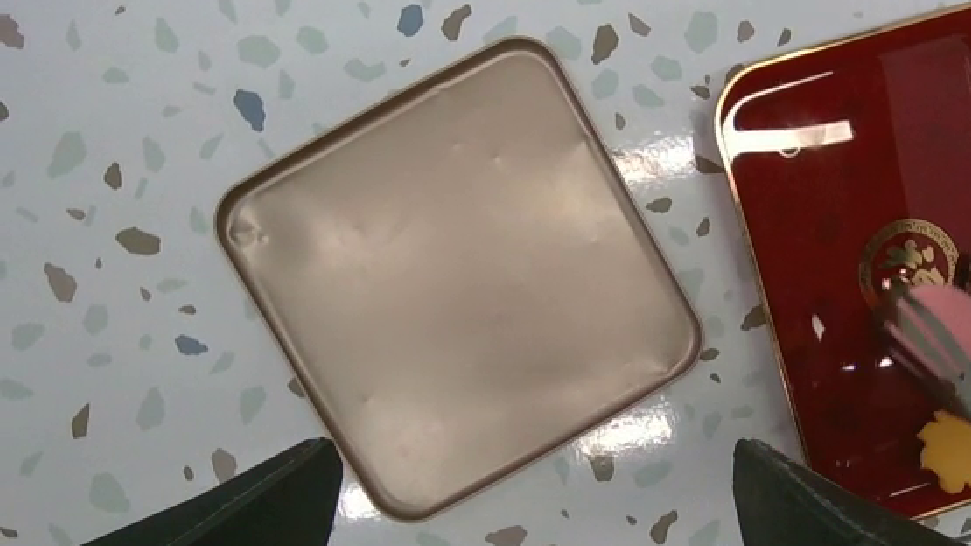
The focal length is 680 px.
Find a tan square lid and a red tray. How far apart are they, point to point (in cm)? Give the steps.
Tan square lid: pixel (457, 273), depth ≈ 33.7 cm
Red tray: pixel (880, 149), depth ≈ 34.6 cm
Gap across the image ≈ 22.4 cm
Depth gap = 34.6 - 33.7 = 0.9 cm
Total distance = sqrt(gap across the image^2 + depth gap^2) = sqrt(22.4^2 + 0.9^2) = 22.4 cm
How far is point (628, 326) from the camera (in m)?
0.343
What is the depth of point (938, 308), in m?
0.311
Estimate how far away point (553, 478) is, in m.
0.347
